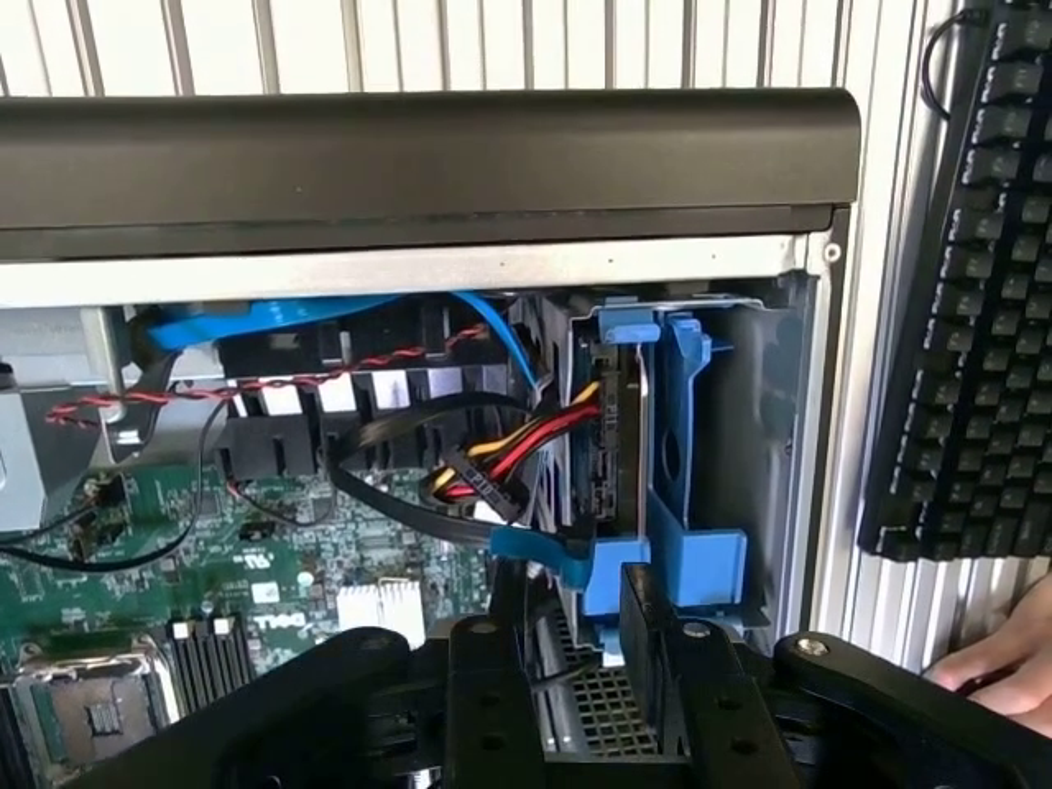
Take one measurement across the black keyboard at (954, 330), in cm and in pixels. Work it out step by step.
Actual size ≈ 26.4 cm
Endpoints: (954, 84), (954, 559)
Size in pixels = 559 - 84 = 475 px
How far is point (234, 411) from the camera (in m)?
0.24
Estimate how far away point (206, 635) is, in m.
0.34
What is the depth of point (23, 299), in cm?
15.9
